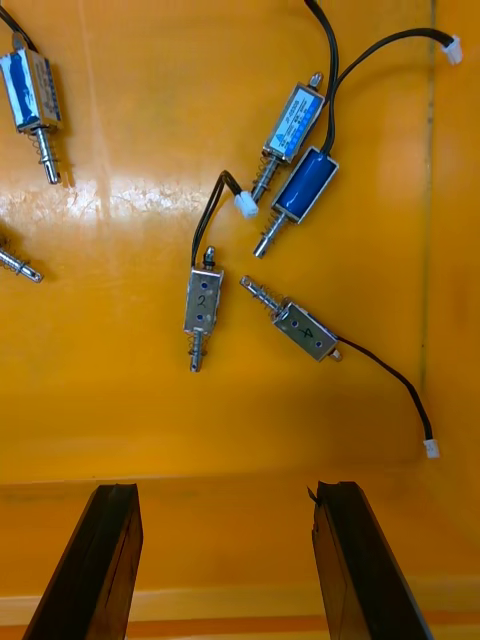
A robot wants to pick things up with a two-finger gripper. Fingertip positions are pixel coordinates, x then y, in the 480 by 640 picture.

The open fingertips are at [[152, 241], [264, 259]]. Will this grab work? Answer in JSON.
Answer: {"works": false, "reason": "blocked"}

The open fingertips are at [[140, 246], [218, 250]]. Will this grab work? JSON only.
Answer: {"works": false, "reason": "blocked"}

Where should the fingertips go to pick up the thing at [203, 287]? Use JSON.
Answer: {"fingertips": [[167, 275], [244, 284]]}

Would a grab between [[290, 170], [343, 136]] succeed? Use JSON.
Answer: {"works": false, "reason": "misses"}

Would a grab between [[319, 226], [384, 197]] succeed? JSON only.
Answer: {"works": false, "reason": "misses"}

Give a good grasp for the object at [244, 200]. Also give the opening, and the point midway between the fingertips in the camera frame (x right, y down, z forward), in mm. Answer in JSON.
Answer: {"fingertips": [[208, 214], [269, 179]], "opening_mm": 28, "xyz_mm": [3, -46, 161]}

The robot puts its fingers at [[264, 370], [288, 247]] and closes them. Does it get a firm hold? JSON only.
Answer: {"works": false, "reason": "blocked"}

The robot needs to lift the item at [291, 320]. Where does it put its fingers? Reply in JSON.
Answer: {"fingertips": [[259, 340], [308, 281]]}

